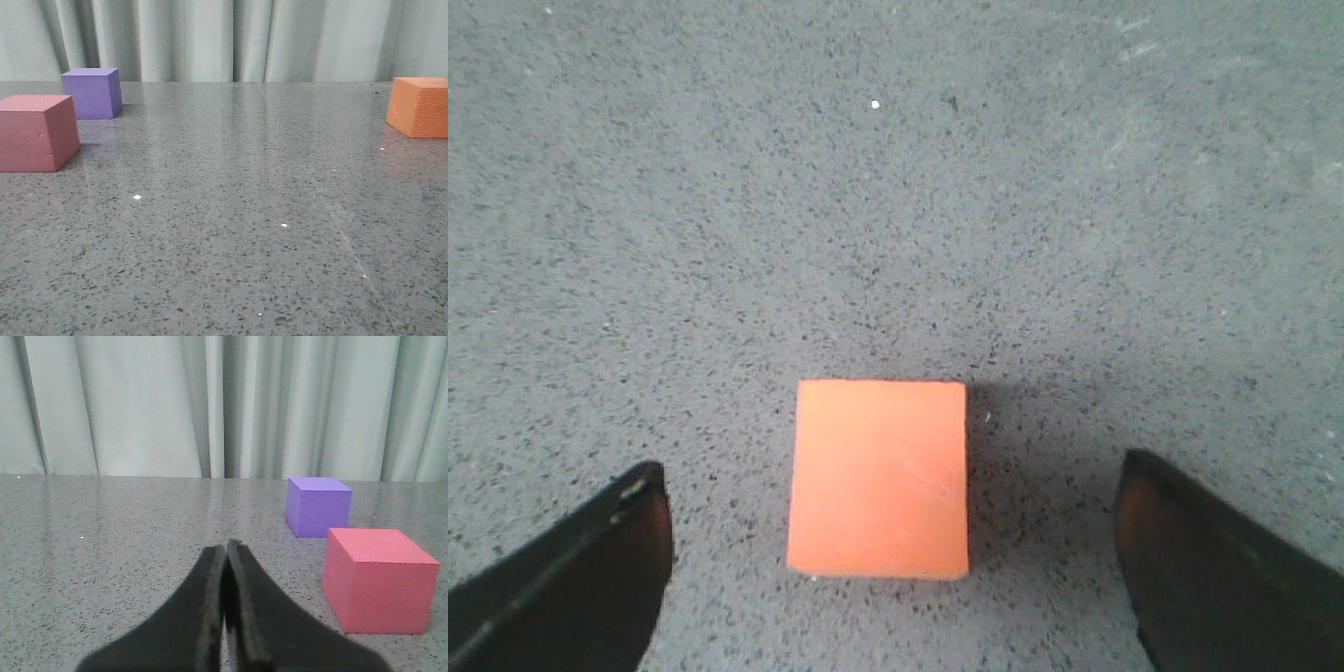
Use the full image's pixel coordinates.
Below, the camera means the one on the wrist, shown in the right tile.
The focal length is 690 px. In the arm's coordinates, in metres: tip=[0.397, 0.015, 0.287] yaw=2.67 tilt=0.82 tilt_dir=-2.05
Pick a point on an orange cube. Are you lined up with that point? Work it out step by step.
Orange cube: at (879, 476)
Spot straight below the gripper: (908, 580)
Error right in the picture: about -0.009 m
Error up in the picture: about 0.033 m
Picture right, in the arm's axes = (cos(yaw), sin(yaw)) = (cos(2.67), sin(2.67)) = (-0.891, 0.454)
Picture up, in the arm's axes = (-sin(yaw), cos(yaw)) = (-0.454, -0.891)
Move = error right * picture right + error up * picture up = -0.009 * (-0.891, 0.454) + 0.033 * (-0.454, -0.891) = (-0.007, -0.033) m
Target = tip + move = (0.397, 0.015) + (-0.007, -0.033) = (0.390, -0.018) m
Length of the move = sqrt((-0.007)^2 + (-0.033)^2) = 0.034 m
Lined up (within 0.02 m)? 0.034 >= 0.02, so no
